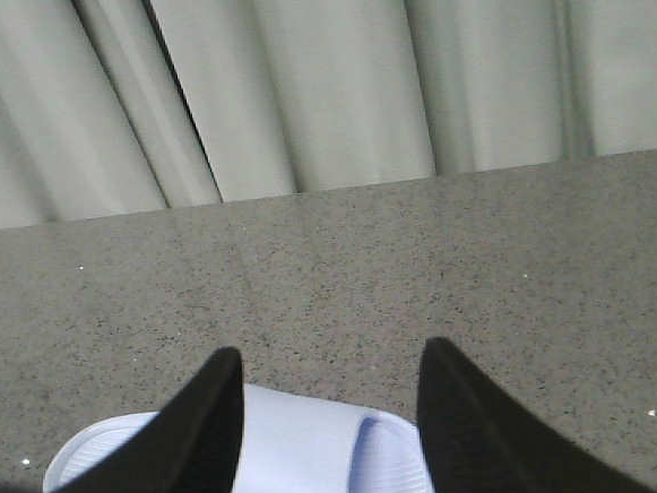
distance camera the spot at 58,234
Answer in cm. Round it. 71 centimetres
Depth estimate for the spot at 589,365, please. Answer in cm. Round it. 36 centimetres
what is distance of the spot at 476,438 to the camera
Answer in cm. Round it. 8 centimetres
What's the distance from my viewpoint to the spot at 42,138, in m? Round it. 0.71 metres
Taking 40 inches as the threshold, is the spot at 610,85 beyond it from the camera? No
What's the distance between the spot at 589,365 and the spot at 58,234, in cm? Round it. 62 centimetres
